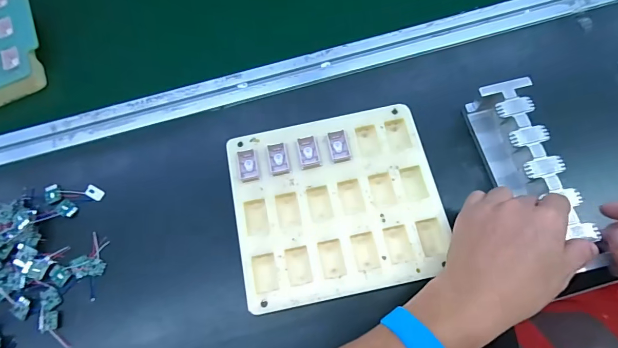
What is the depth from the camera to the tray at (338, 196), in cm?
36.4
